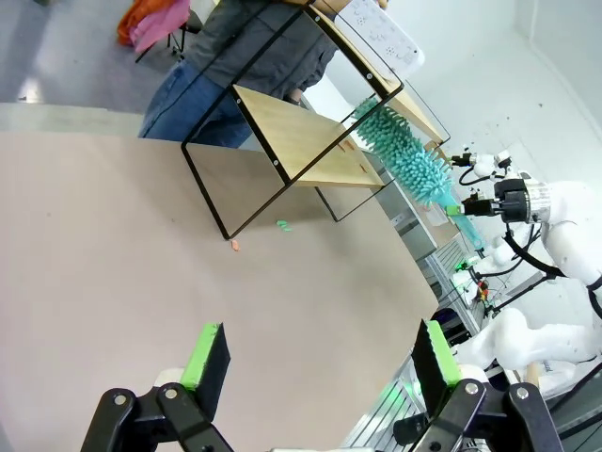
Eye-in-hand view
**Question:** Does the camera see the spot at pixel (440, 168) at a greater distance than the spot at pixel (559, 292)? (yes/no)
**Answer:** no

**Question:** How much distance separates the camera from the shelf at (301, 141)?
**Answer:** 0.59 metres

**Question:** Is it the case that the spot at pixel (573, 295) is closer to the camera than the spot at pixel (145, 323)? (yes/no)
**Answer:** no

